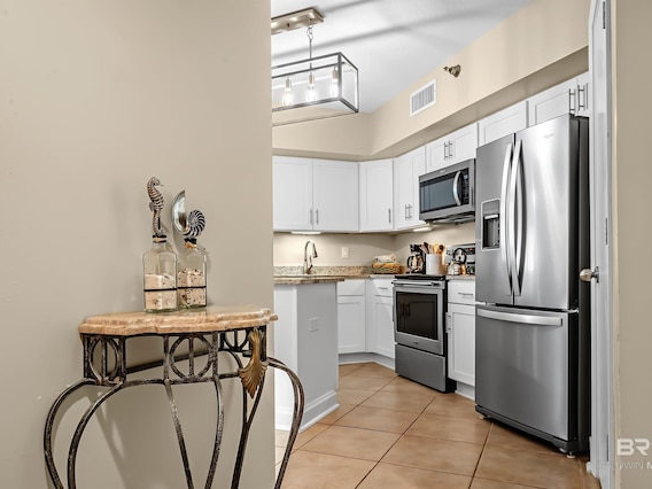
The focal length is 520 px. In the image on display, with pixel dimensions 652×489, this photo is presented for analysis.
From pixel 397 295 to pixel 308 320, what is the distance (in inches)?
57.3

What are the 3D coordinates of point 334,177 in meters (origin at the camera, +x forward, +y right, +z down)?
(5.63, 0.09, -0.72)

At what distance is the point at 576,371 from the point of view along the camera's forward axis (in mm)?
2680

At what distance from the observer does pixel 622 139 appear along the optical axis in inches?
63.5

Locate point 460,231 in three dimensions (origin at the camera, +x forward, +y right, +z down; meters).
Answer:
(4.86, 1.25, -0.12)

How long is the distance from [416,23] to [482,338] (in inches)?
84.3

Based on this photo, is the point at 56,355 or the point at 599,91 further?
the point at 599,91

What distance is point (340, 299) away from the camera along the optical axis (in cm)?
531

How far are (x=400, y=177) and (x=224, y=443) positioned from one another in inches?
159

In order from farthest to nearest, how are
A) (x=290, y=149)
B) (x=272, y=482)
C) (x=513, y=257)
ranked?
(x=290, y=149)
(x=513, y=257)
(x=272, y=482)

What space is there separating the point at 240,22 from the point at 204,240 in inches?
29.8

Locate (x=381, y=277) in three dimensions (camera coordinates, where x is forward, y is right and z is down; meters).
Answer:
(5.16, 0.55, 0.32)

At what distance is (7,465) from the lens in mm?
1099

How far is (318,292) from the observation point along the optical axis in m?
3.51

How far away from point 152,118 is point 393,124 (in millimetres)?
3861

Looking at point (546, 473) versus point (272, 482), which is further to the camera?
point (546, 473)

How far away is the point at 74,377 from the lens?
1.25m

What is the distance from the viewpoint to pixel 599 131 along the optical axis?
2209mm

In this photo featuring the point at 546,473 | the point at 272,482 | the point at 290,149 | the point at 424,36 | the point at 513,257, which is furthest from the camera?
the point at 290,149

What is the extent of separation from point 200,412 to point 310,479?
1.02 metres

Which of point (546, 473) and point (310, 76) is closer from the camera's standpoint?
point (546, 473)

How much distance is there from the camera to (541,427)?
2.80 meters

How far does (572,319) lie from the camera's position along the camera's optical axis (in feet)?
8.82
